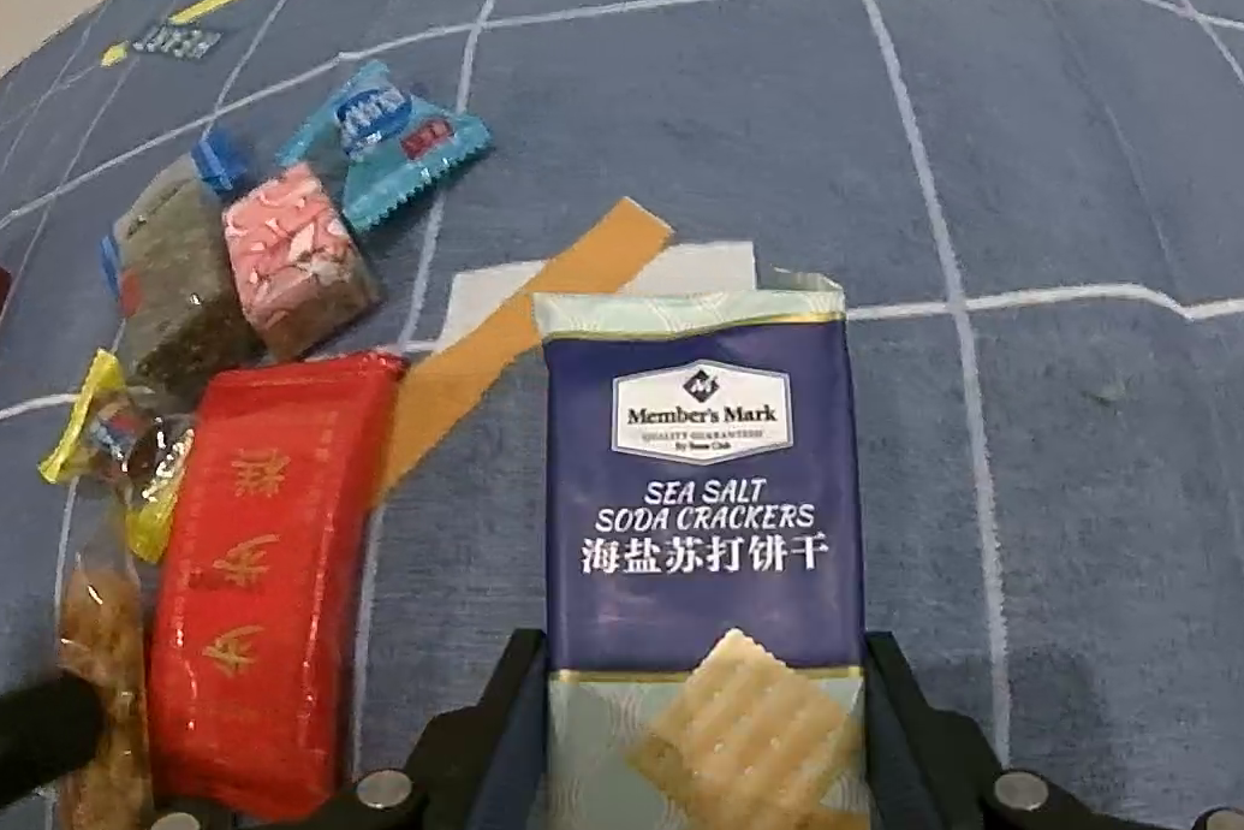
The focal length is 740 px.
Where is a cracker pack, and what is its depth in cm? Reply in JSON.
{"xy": [703, 494], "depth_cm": 11.8}
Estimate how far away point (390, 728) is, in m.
0.13
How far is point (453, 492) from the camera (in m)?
0.15
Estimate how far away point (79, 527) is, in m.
0.16
